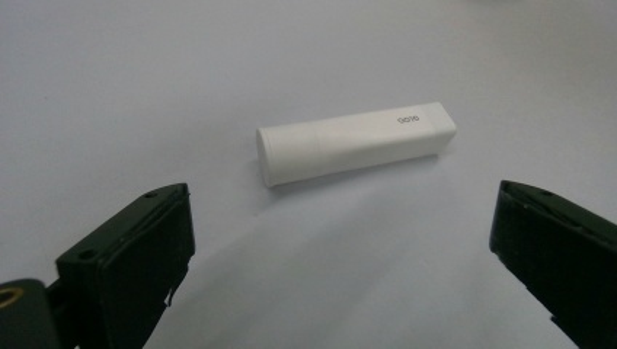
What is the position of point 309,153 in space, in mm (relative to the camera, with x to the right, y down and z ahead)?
(0, -9, 130)

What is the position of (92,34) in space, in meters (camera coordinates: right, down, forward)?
(-0.126, -0.082, 0.183)

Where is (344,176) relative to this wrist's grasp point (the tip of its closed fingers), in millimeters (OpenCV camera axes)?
(7, -7, 35)

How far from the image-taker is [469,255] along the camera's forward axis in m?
0.13

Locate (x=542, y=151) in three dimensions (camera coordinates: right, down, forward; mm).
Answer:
(126, -12, 170)

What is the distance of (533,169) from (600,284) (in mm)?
120

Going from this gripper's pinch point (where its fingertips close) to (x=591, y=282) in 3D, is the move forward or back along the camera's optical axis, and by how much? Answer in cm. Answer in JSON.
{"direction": "back", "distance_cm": 5.2}

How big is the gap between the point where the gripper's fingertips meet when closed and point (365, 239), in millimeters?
32

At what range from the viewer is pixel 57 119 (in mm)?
149

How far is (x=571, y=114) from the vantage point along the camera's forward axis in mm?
189

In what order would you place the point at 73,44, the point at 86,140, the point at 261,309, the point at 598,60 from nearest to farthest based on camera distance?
the point at 261,309
the point at 86,140
the point at 73,44
the point at 598,60

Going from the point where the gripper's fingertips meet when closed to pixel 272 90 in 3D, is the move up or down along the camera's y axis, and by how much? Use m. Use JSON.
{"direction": "up", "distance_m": 0.053}

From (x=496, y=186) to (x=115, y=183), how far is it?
177 millimetres

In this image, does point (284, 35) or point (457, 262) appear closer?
point (457, 262)

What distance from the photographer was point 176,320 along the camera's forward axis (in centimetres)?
11.0

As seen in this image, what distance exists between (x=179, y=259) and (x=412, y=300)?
0.09 metres

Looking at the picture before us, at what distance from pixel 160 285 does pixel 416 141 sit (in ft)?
0.38

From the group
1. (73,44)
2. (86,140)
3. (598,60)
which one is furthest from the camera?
(598,60)

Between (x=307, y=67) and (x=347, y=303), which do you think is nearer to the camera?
(x=347, y=303)

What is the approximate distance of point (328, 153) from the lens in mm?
132

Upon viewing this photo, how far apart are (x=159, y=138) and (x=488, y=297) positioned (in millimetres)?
159

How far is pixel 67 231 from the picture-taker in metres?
0.12

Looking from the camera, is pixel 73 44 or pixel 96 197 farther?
pixel 73 44

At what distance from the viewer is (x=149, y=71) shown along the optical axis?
0.563 ft

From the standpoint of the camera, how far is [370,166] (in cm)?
15.4

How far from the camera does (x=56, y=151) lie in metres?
0.14

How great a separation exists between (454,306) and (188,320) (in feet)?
0.33
